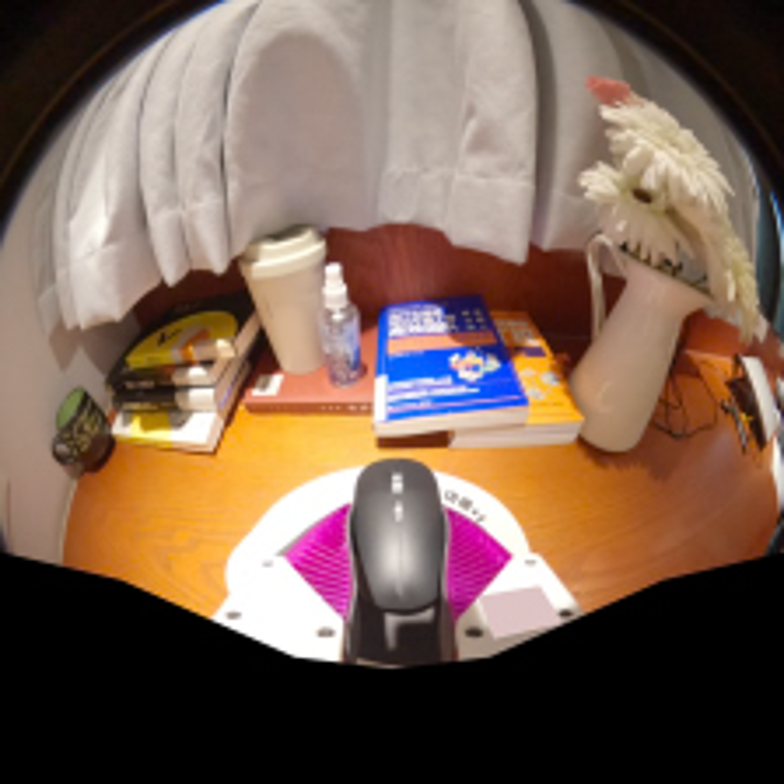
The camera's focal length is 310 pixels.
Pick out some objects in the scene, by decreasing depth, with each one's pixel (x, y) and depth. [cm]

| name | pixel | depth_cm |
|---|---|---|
| red book | [271, 390] | 34.4 |
| yellow black book | [218, 327] | 32.3 |
| blue book | [442, 362] | 32.2 |
| clear spray bottle | [341, 320] | 28.5 |
| orange book | [554, 418] | 28.4 |
| white pitcher vase | [617, 386] | 25.3 |

